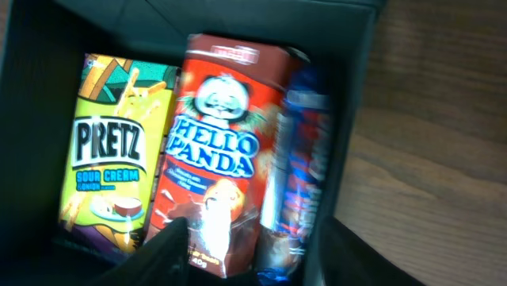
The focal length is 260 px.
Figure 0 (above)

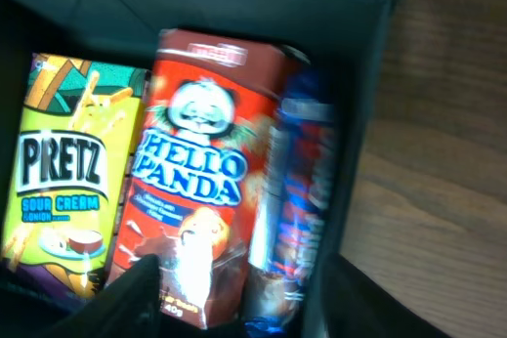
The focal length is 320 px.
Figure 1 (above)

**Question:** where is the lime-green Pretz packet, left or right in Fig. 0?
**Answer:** Left.

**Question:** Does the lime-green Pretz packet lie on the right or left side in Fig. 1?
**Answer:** Left.

